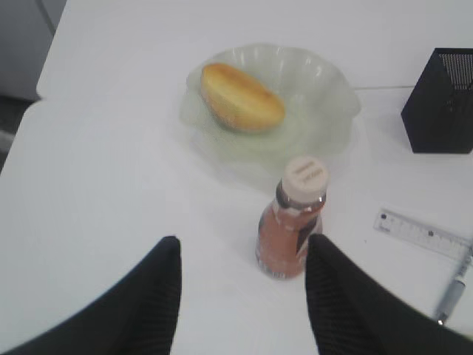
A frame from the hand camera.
With the camera held level facing south, which way from centre lies the plate at (321, 101), west or east?
=> west
Could a small leftward step, from the camera's view, help line the gripper up with the grey pen at (457, 286)?
=> no
